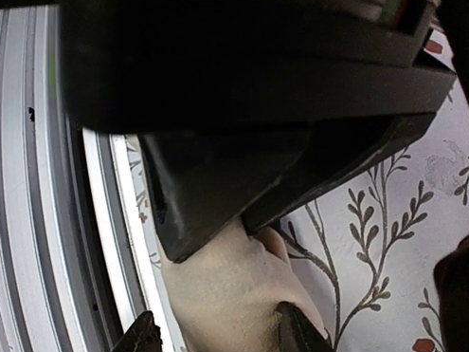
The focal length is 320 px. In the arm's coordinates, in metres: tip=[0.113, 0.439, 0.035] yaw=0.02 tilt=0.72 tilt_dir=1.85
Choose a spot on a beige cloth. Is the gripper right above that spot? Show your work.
Beige cloth: pixel (225, 292)
Where the gripper would land: (220, 323)
Gap right in the picture ≈ 0.004 m
Gap up in the picture ≈ 0.012 m
Picture right, in the arm's axes = (cos(yaw), sin(yaw)) = (cos(0.02), sin(0.02)) = (1.000, 0.020)
Picture up, in the arm's axes = (-sin(yaw), cos(yaw)) = (-0.020, 1.000)
Move = gap right × picture right + gap up × picture up = 0.004 × (1.000, 0.020) + 0.012 × (-0.020, 1.000) = (0.004, 0.012) m
Target = tip + move = (0.113, 0.439) + (0.004, 0.012) = (0.117, 0.451) m
Distance to move = √(0.004² + 0.012²) = 0.013 m
Lined up (within 0.02 m)? 0.013 < 0.02, so yes
